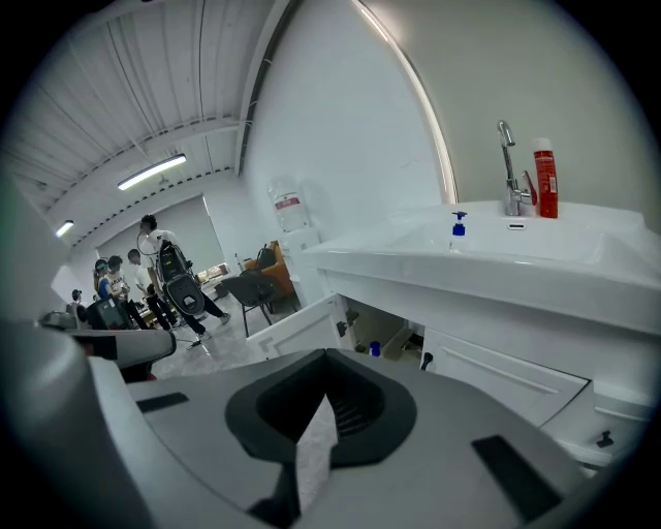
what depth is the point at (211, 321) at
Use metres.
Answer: Depth: 2.089 metres.
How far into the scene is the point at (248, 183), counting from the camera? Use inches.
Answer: Depth: 112.7 inches.
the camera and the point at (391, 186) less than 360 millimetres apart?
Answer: No
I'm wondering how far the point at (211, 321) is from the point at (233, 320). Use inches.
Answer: That's roughly 21.7 inches.
